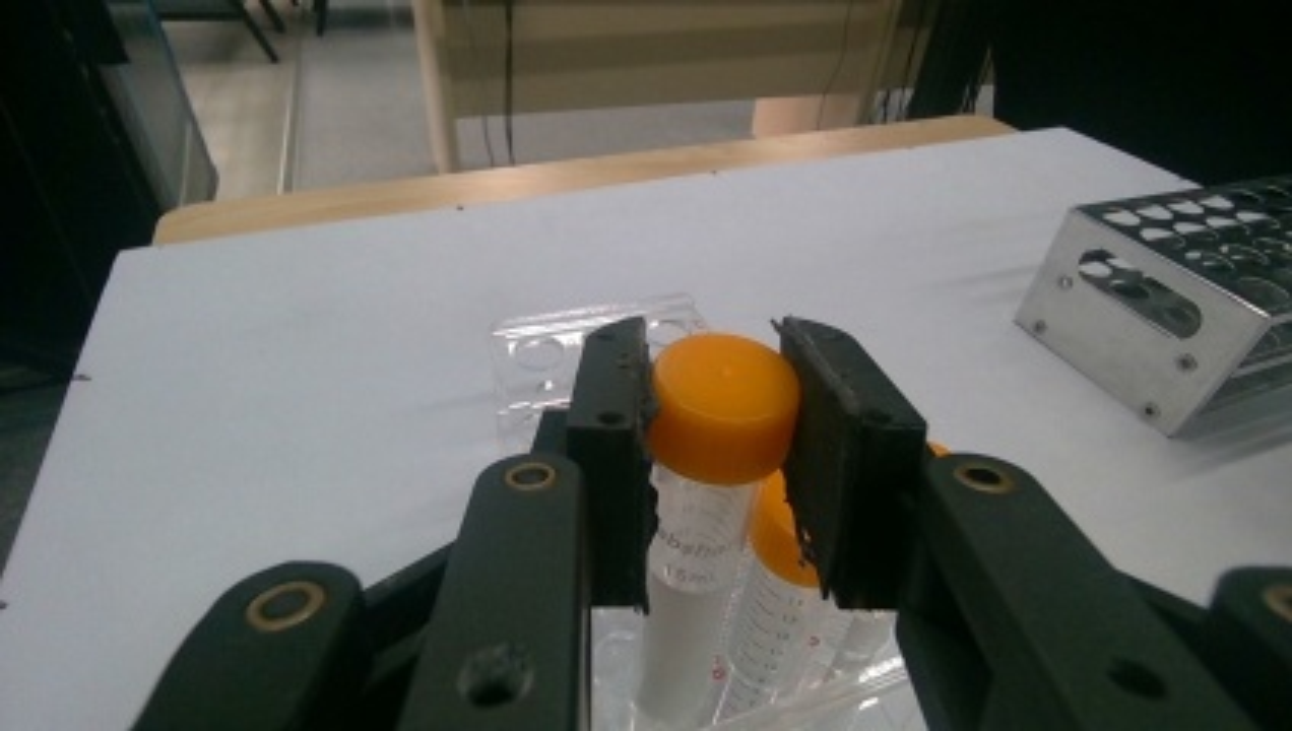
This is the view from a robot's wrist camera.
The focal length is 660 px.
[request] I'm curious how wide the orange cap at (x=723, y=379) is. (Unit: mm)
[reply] 19 millimeters
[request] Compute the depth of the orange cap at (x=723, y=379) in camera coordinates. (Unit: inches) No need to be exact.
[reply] 4 inches
